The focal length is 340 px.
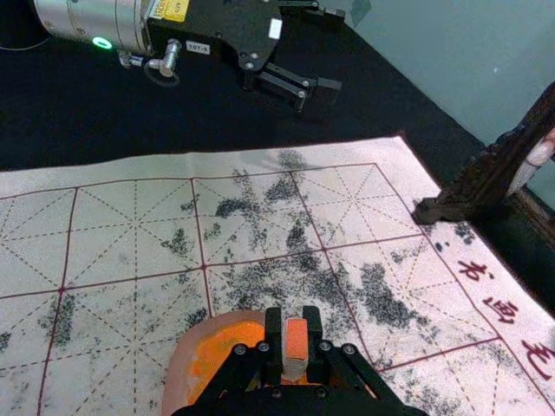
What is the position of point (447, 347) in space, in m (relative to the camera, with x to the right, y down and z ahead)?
(0.119, 0.096, 0.234)

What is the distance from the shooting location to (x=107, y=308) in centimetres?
23.0

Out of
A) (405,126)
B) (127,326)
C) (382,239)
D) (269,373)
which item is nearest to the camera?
(269,373)

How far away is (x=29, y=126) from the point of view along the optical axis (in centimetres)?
34.6

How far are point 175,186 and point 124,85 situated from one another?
194 mm

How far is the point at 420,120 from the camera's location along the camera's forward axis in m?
0.444

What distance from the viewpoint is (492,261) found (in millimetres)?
292

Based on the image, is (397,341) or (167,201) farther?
(167,201)

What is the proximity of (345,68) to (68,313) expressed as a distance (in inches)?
19.33

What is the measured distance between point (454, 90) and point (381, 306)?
34.4 cm

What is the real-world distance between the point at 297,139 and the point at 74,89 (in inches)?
10.69

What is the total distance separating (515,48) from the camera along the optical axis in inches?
14.60

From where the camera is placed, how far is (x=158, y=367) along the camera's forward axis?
0.209 m

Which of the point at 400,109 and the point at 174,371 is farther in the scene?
the point at 400,109

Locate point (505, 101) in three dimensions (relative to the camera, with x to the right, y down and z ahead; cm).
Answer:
(26.5, -12.3, 38.9)

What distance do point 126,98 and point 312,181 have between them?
0.801 ft

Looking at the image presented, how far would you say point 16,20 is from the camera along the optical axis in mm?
247

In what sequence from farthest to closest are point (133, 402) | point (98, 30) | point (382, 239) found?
point (382, 239) → point (98, 30) → point (133, 402)

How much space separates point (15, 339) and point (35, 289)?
3.4 centimetres

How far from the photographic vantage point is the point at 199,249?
0.270 meters

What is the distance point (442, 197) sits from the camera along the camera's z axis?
0.297m

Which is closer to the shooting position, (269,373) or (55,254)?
(269,373)

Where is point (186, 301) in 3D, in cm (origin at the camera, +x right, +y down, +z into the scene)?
(-6.2, 6.6, 24.1)
